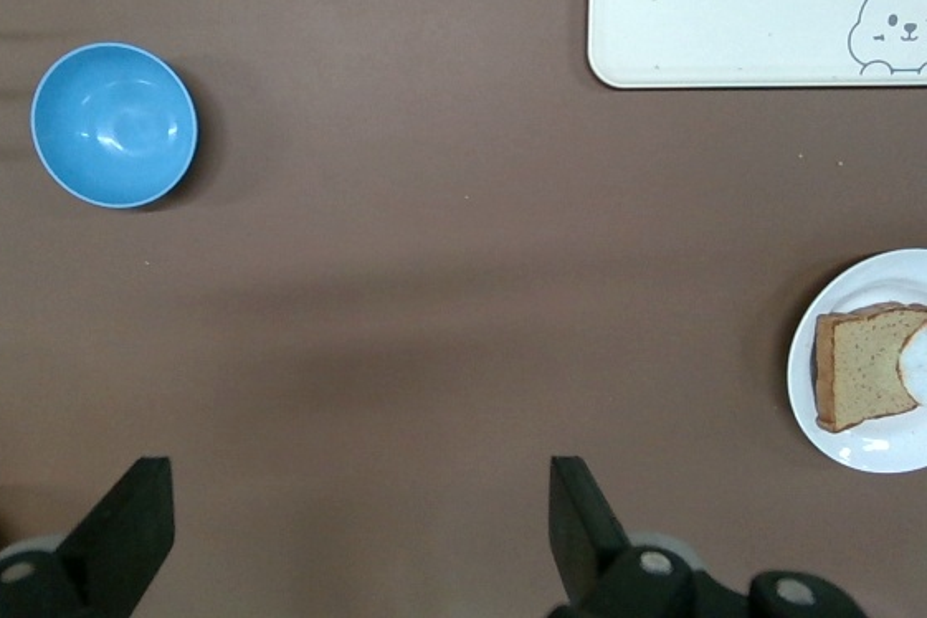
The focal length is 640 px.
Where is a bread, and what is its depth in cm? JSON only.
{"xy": [858, 385], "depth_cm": 60.2}
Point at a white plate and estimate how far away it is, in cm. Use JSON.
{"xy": [888, 443], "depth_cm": 63.0}
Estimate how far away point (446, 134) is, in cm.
58.5
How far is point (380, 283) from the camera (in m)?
0.603
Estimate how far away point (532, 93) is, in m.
0.583
